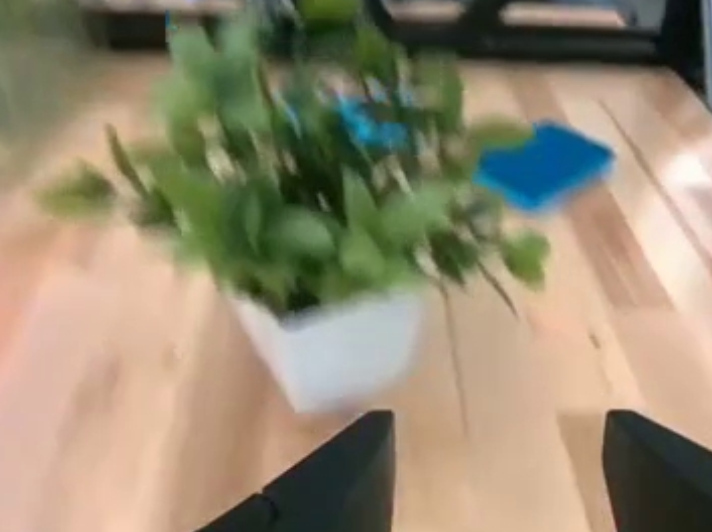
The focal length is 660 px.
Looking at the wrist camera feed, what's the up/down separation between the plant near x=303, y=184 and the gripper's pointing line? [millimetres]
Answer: It's 26 mm up.
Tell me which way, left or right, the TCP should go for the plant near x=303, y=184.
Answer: Easy: left.
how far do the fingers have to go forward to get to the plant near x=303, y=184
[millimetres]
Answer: The plant near x=303, y=184 is 132 mm ahead.
